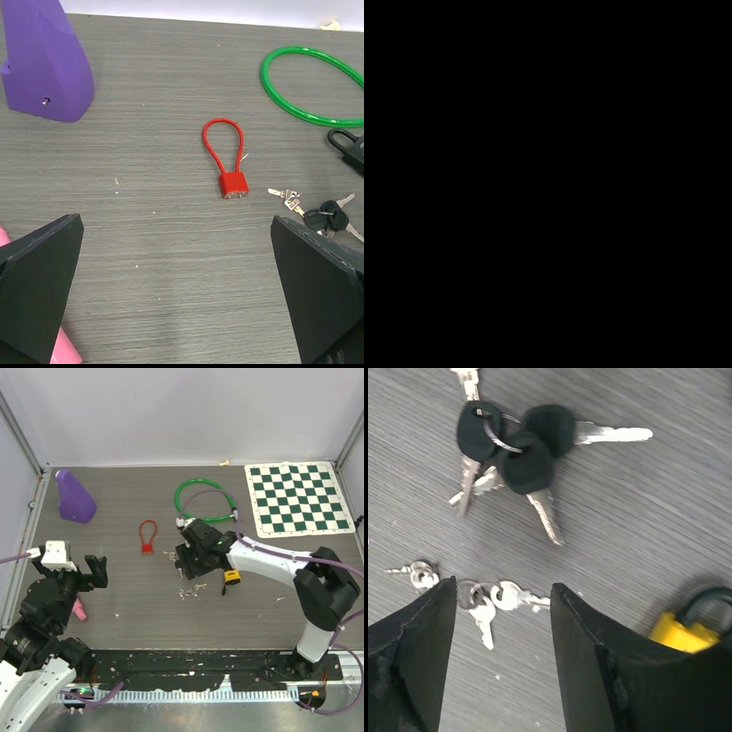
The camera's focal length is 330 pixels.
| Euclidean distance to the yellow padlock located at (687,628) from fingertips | 11.1 cm |
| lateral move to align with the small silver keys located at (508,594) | Right by 0.4 cm |
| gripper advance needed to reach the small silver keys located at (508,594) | 2.8 cm |
